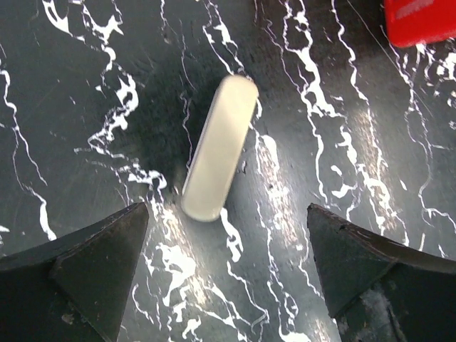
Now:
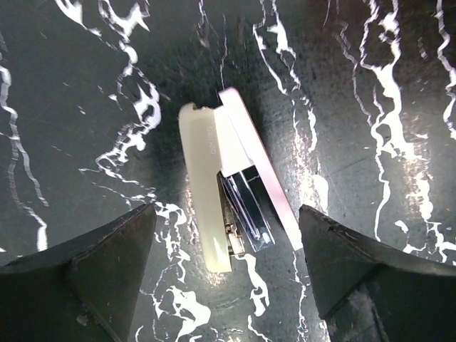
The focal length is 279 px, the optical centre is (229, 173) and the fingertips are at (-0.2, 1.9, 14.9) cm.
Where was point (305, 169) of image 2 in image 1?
[256, 131]
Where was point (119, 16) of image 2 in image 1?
[99, 25]
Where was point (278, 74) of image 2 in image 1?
[226, 60]
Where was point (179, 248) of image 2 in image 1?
[163, 208]
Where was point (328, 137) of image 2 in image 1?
[270, 105]
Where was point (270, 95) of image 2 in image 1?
[222, 77]
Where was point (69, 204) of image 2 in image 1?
[66, 181]
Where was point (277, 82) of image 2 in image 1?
[226, 66]
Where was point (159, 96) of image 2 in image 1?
[135, 84]
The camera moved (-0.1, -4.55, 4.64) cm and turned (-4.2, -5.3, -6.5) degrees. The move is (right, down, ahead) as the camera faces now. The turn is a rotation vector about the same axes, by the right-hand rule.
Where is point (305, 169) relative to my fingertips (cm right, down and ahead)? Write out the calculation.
Match in image 1: (256, 131)
Lens distortion: small
Corrected for the turn = (256, 131) rotated by (4.2, 5.3, 6.5) degrees = (289, 114)
Parallax in y = 114 − 169 = -55 px
Pixels from centre = 114 − 173 = -59 px
Depth = (focal length × move down − pixels from centre × move ahead) ÷ parallax = (279 × (-4.55) − (-59) × 4.64) ÷ (-55) = (-1269.45 − (-273.76)) ÷ (-55) = -995.69 ÷ (-55) = 18.1 cm
Right of the camera = (x − centre x) × depth ÷ focal length = (305 − 229) × 18.1 ÷ 279 = 4.9 cm
Down from the camera = (y − centre y) × depth ÷ focal length = (169 − 173) × 18.1 ÷ 279 = -0.3 cm
From the fingertips = (right, down, depth) − fingertips = (4.9, -0.3, 18.1) − (-0.2, 1.9, 14.9) = (5.1, -2.2, 3.2) cm
Is that point where the fingertips would close? no
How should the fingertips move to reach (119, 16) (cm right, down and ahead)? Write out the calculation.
Match in image 1: (99, 25)
Lens distortion: small
Corrected for the turn = (99, 25) rotated by (4.2, 5.3, 6.5) degrees = (143, -9)
Parallax in y = -9 − 16 = -25 px
Pixels from centre = -9 − 173 = -182 px
Depth = (focal length × move down − pixels from centre × move ahead) ÷ parallax = (279 × (-4.55) − (-182) × 4.64) ÷ (-25) = (-1269.45 − (-844.48)) ÷ (-25) = -424.97 ÷ (-25) = 17.0 cm
Right of the camera ≈ -6.8 cm
Down from the camera ≈ -9.7 cm
From the fingertips = (right, down, depth) − fingertips = (-6.8, -9.7, 17.0) − (-0.2, 1.9, 14.9) = (-6.6, -11.6, 2.1) cm
Is that point where the fingertips would close? no
